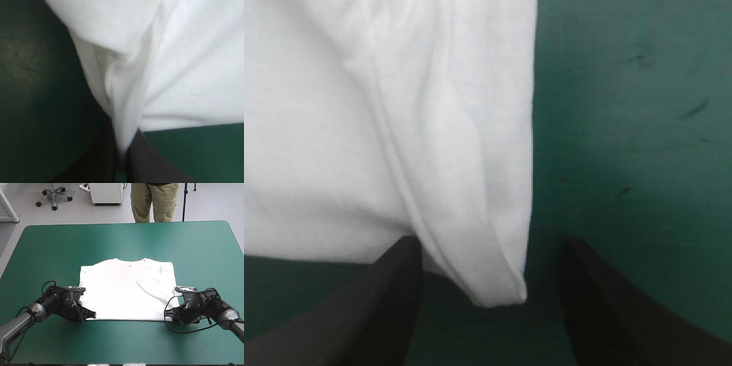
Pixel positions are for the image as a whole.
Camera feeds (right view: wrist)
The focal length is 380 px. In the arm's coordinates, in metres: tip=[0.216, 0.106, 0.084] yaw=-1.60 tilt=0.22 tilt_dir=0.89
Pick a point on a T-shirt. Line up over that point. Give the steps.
T-shirt: at (496, 282)
Spot straight below the gripper: (491, 264)
Offset right in the image ~ 0.003 m
Offset up in the image ~ -0.003 m
Image right, in the arm's axes = (cos(yaw), sin(yaw)) = (cos(-1.60), sin(-1.60)) = (-0.029, -1.000)
Image up, in the arm's axes = (-sin(yaw), cos(yaw)) = (1.000, -0.029)
Move = offset right * image right + offset up * image up = 0.003 * (-0.029, -1.000) + (-0.003) * (1.000, -0.029) = (-0.003, -0.003) m
Goal = tip + move = (0.216, 0.106) + (-0.003, -0.003) = (0.213, 0.103) m
Distance to move = sqrt((-0.003)**2 + (-0.003)**2) = 0.004 m
Already lined up (within 0.02 m)? 0.004 < 0.02, so yes
